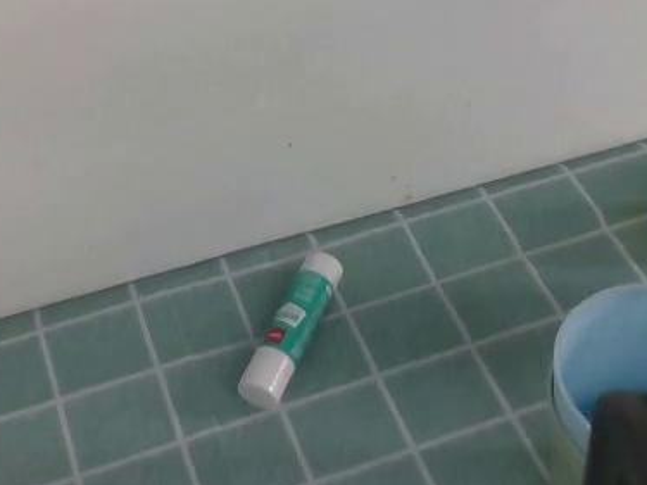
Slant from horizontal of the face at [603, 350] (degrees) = 65
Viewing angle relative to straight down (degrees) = 39
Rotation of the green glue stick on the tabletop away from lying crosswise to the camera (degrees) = 67
